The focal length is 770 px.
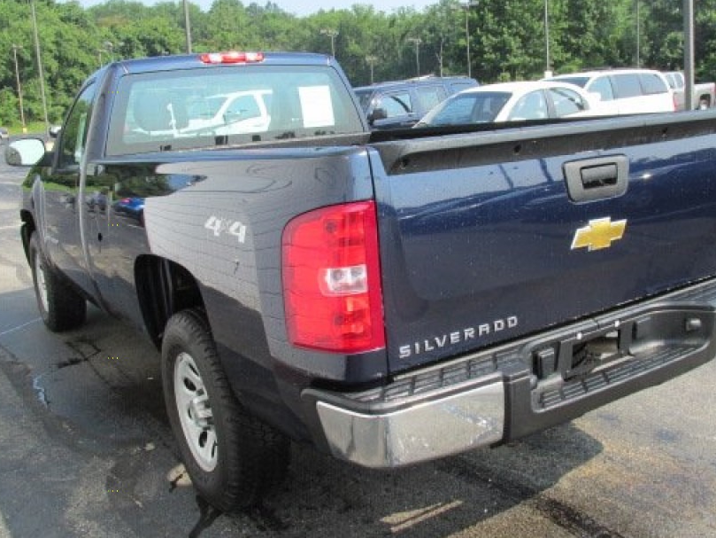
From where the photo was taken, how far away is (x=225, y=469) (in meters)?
3.04

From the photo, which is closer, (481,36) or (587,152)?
(587,152)

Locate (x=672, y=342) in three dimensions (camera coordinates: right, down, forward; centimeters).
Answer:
(121, 28, 293)

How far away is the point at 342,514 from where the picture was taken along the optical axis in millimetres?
3137

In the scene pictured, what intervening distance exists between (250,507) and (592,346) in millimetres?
1513

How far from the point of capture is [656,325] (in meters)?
2.88

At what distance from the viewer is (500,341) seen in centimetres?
256

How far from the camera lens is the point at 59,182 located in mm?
4826

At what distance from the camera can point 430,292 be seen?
2.37 metres

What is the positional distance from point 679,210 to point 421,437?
1453 mm

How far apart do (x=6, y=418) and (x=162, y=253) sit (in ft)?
6.28

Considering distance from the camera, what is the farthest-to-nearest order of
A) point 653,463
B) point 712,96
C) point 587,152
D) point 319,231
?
point 712,96 → point 653,463 → point 587,152 → point 319,231

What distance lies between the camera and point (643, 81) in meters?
18.4

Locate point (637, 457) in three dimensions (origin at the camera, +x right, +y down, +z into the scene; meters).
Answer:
(1.24, 0.84, 3.39)

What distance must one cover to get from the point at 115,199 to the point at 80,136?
1163 mm

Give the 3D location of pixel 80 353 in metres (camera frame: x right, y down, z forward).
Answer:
(-1.97, 0.60, 5.58)

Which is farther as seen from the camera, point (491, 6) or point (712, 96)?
point (491, 6)

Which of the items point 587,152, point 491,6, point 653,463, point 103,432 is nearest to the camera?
point 587,152

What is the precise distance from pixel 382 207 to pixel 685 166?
1399 mm

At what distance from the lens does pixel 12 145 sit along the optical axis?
5.67m

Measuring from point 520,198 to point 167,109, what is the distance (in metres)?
2.52

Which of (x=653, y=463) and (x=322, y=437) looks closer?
(x=322, y=437)

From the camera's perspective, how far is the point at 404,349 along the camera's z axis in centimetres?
236
